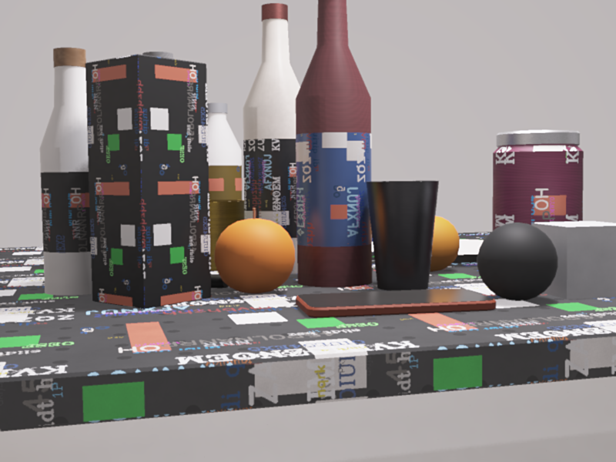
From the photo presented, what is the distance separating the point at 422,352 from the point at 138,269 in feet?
0.886

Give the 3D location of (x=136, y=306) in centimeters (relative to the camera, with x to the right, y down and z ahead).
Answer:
(-14.3, 6.3, 66.4)

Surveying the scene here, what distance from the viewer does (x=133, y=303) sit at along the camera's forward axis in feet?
2.187

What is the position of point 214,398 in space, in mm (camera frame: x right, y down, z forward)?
(-55, 98, 466)

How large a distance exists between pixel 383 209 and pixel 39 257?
0.580m

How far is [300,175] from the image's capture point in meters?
0.784

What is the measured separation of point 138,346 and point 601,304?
37.9cm

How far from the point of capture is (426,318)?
601 mm

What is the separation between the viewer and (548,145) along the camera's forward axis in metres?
0.767

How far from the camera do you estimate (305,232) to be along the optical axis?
783 mm

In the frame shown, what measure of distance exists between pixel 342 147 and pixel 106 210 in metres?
0.230

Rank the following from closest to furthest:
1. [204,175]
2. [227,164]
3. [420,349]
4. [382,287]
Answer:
[420,349] < [204,175] < [382,287] < [227,164]

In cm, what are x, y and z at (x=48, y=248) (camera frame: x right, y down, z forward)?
(-24.4, 1.6, 74.6)

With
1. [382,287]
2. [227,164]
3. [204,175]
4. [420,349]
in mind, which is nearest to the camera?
[420,349]

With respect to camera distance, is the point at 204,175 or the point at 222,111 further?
the point at 222,111

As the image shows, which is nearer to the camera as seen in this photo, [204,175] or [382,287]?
[204,175]

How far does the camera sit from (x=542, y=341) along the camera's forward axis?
20.56 inches

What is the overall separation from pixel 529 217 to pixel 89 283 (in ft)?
1.396

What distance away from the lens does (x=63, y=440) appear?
219.0cm

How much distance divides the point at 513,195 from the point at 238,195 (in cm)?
42.4

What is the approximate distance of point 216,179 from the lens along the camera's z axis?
1063mm

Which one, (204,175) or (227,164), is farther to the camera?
(227,164)

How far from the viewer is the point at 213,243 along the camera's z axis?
0.915 m
